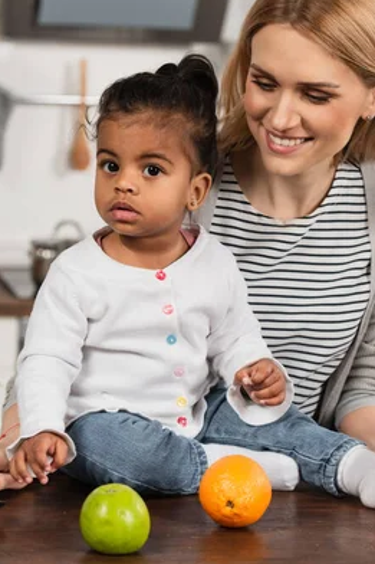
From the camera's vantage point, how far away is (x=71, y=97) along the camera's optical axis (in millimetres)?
4014

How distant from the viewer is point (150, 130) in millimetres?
1619

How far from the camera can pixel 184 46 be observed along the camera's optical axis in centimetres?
408

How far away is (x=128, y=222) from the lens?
5.31ft

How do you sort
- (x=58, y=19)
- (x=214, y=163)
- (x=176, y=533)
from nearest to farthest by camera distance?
(x=176, y=533), (x=214, y=163), (x=58, y=19)

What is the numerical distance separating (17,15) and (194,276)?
2358mm

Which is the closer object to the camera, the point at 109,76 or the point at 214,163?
the point at 214,163

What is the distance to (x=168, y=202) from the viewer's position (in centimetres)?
163

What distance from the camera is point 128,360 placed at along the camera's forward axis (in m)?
1.66

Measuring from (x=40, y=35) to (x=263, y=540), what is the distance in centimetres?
267

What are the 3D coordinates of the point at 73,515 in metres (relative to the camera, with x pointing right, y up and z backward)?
(-0.13, -0.26, -1.56)

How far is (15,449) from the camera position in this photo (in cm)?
154

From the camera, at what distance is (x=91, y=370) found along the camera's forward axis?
65.5 inches

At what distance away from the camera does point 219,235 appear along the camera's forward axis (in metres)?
2.03

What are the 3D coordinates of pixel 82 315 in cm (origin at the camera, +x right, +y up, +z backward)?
(-13, -4, -164)

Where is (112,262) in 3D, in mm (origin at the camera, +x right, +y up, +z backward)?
(-91, 24, -1661)

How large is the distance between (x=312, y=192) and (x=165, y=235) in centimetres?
40

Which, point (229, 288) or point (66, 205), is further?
point (66, 205)

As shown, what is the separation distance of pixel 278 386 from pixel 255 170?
1.52 feet

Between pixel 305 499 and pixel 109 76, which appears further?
pixel 109 76

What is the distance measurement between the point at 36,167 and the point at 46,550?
2.73 m

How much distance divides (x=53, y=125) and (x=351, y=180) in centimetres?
215

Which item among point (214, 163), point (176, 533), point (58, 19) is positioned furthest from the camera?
point (58, 19)
